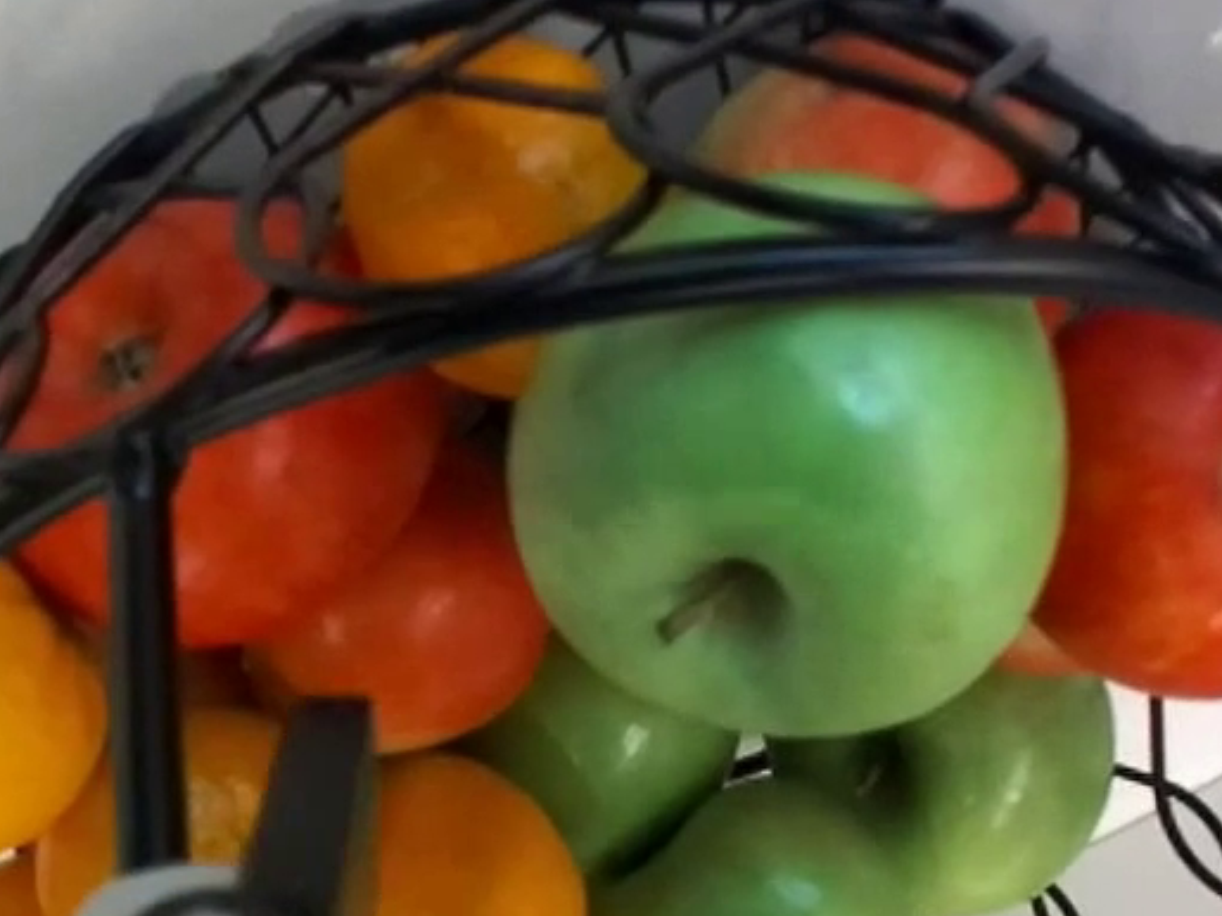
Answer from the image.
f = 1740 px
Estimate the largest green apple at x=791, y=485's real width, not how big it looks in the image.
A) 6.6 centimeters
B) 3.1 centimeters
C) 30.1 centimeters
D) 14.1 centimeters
A
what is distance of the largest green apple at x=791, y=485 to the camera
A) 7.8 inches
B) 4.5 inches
A
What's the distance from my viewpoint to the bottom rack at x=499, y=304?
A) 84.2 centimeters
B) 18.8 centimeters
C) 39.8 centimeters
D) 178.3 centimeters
B
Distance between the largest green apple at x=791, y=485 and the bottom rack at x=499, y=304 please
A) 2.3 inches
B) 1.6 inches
B
